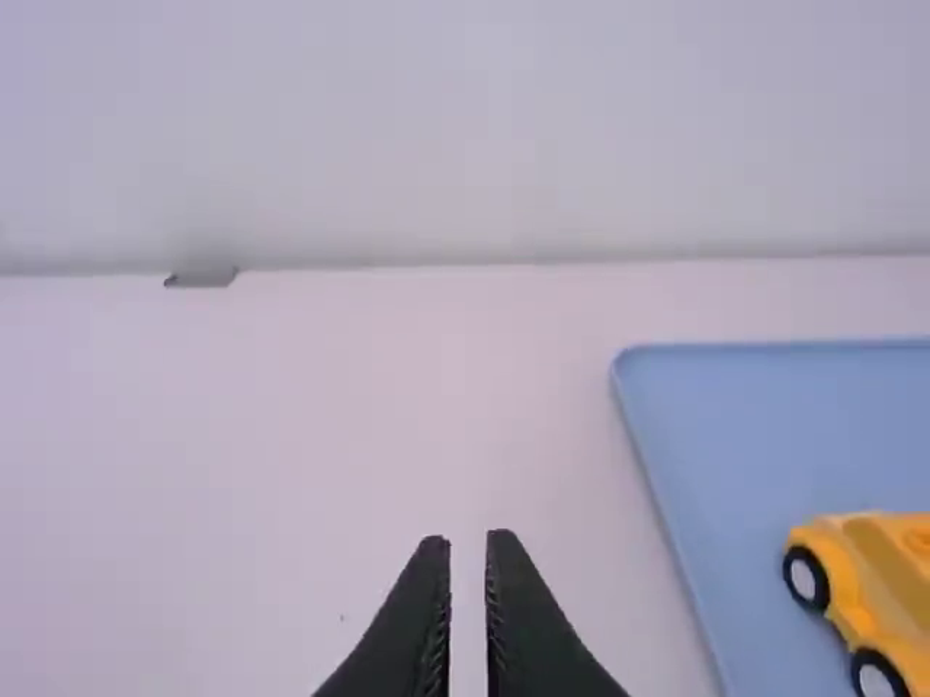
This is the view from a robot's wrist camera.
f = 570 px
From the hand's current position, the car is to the right.
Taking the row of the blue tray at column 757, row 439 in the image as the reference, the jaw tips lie below it.
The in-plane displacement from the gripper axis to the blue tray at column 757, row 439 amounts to 18.1 centimeters right and 13.0 centimeters down.
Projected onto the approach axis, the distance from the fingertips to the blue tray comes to 22.8 centimeters.
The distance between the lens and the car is 24.1 centimeters.
